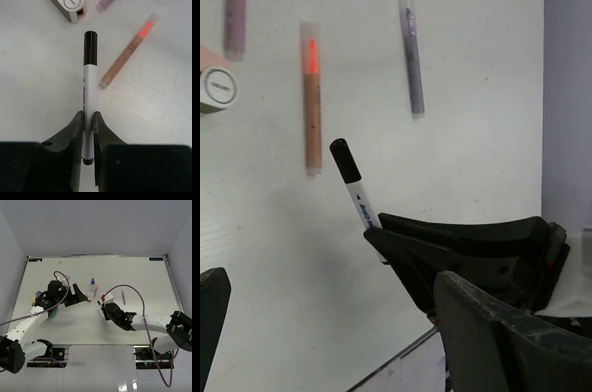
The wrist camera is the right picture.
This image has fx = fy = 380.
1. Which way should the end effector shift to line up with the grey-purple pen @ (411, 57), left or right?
Right.
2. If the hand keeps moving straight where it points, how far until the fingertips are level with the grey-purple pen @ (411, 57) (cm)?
About 30.4 centimeters.
